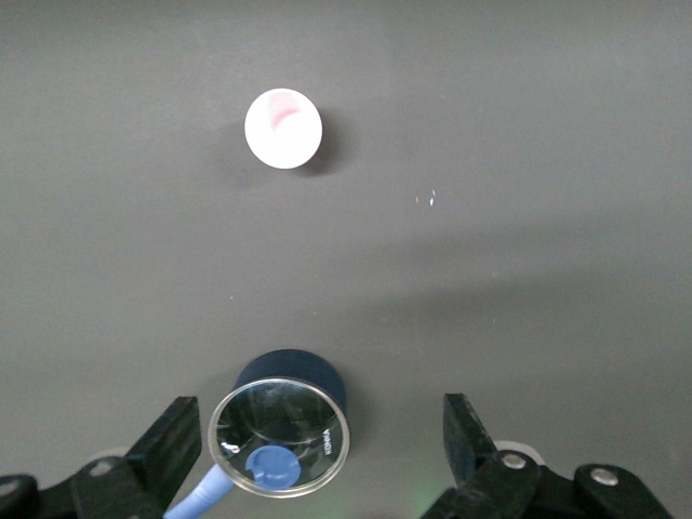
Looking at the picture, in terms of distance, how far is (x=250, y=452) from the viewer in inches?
19.97

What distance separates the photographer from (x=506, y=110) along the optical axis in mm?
488

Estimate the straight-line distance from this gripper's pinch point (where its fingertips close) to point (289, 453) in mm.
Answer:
335

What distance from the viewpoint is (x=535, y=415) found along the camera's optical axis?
0.598 meters

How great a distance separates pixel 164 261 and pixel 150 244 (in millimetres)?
26

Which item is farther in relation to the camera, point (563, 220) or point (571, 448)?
point (571, 448)

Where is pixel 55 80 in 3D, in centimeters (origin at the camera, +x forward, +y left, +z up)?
(47.8, 33.8, 21.1)

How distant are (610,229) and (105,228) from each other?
2.090ft

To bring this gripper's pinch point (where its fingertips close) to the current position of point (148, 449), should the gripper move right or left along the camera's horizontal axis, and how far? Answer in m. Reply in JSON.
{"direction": "left", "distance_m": 0.045}

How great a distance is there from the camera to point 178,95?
0.483 m

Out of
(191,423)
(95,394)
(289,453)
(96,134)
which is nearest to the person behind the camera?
(191,423)

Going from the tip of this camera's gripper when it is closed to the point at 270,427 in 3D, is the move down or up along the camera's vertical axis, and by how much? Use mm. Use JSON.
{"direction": "down", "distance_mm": 147}

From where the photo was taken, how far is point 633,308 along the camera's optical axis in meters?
0.555

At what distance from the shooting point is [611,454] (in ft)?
2.024

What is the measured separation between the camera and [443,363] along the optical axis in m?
0.575

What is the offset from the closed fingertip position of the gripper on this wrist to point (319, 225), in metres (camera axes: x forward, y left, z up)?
(0.359, 0.027, 0.110)

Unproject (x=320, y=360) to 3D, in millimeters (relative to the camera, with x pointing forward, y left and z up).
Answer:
(566, 39, -130)

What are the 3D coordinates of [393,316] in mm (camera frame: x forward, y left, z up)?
(556, -58, -69)

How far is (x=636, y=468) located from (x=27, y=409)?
896 millimetres

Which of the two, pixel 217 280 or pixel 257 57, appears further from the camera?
pixel 217 280

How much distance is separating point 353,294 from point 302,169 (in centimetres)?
17.1

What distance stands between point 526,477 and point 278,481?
436 mm

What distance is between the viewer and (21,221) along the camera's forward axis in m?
0.521

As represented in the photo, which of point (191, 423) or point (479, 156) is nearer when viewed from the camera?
point (191, 423)

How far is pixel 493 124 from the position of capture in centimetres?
49.2

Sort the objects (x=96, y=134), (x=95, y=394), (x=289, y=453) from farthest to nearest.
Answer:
1. (x=95, y=394)
2. (x=96, y=134)
3. (x=289, y=453)

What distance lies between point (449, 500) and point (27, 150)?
1.997ft
